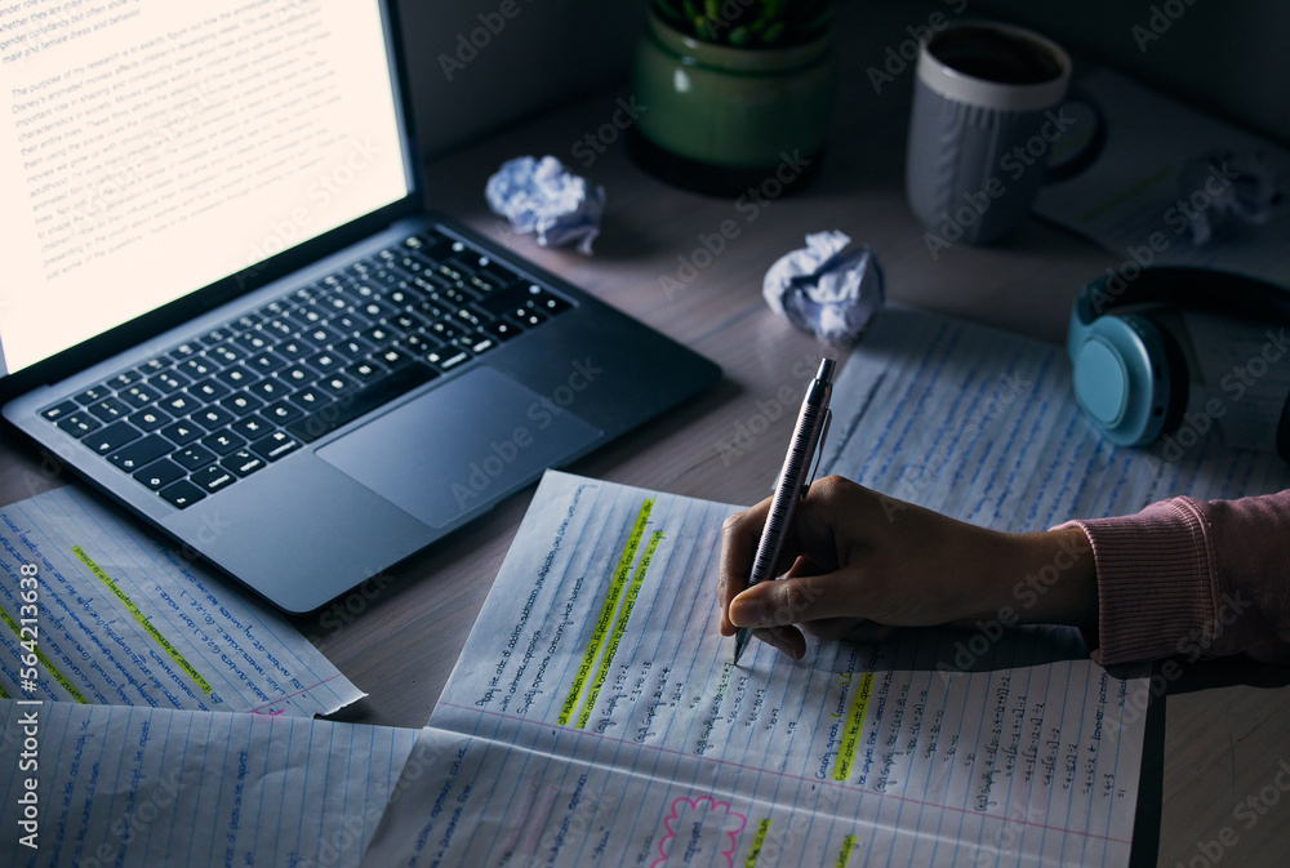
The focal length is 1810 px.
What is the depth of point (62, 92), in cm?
82.6
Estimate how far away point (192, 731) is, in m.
0.73
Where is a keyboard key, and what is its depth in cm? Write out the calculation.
Pixel: (363, 401)
Endpoints: (294, 436), (430, 369)
Apparent span = sqrt((430 - 294)^2 + (436 - 369)^2) = 152 px
Actual span: about 7.3 cm
Depth = focal length * actual span / apparent span = 1810 * 7.3 / 152 = 86.9 cm
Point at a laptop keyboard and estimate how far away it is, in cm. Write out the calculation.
Pixel: (301, 366)
Endpoints: (96, 452), (529, 281)
Apparent span = sqrt((529 - 96)^2 + (452 - 281)^2) = 466 px
Actual span: about 22.9 cm
Depth = focal length * actual span / apparent span = 1810 * 22.9 / 466 = 88.9 cm
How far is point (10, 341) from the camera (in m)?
0.84
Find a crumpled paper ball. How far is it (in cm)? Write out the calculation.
Pixel: (827, 286)
Endpoints: (763, 281), (884, 293)
Apparent span = sqrt((884 - 763)^2 + (293 - 281)^2) = 122 px
Actual span: about 6.5 cm
Depth = focal length * actual span / apparent span = 1810 * 6.5 / 122 = 96.4 cm
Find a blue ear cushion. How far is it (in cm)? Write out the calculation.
Pixel: (1128, 378)
Endpoints: (1104, 316), (1151, 441)
Apparent span = sqrt((1151 - 1104)^2 + (441 - 316)^2) = 134 px
Actual span: about 6.5 cm
Depth = focal length * actual span / apparent span = 1810 * 6.5 / 134 = 87.8 cm
